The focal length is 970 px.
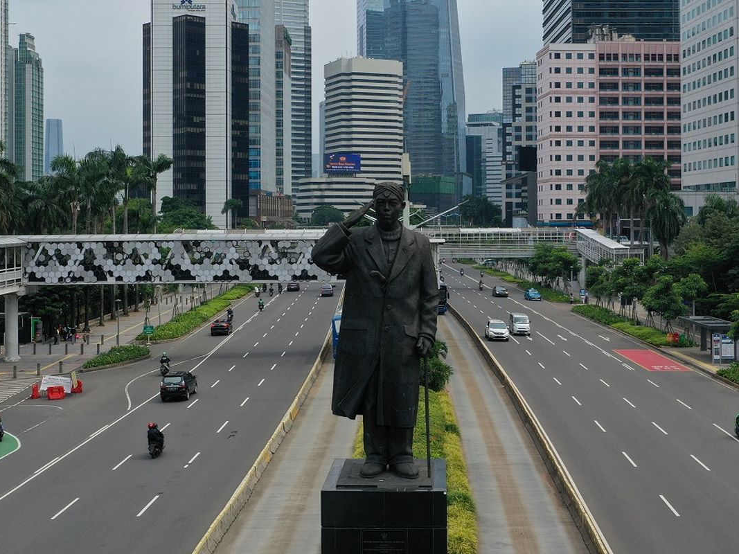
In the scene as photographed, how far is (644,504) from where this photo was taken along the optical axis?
96.8 feet

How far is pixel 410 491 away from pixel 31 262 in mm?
54707

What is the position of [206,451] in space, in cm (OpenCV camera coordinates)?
(-633, 678, 3775)

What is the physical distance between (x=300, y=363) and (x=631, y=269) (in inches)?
1205

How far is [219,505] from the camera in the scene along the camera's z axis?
29846mm

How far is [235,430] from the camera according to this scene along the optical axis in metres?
41.8

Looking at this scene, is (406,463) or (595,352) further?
(595,352)

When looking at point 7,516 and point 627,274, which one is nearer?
point 7,516

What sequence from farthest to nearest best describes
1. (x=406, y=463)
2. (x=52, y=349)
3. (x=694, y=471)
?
(x=52, y=349)
(x=694, y=471)
(x=406, y=463)

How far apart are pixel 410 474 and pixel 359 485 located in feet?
2.97

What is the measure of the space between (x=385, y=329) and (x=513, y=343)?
55.8m

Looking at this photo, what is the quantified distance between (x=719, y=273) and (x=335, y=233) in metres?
66.8

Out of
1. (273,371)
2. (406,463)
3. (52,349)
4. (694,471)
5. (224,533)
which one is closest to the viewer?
(406,463)

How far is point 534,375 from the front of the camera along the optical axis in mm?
55842

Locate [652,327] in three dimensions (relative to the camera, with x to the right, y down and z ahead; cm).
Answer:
(2212, 392, 7571)

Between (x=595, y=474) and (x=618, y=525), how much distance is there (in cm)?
607

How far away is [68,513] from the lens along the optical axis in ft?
96.3

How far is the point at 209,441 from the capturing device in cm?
3966

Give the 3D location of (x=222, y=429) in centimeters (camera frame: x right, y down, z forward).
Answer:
(-636, 659, 4219)

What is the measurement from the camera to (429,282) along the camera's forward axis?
54.6ft

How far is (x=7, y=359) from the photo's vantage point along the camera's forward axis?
2537 inches

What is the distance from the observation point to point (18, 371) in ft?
198

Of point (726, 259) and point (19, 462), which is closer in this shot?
point (19, 462)
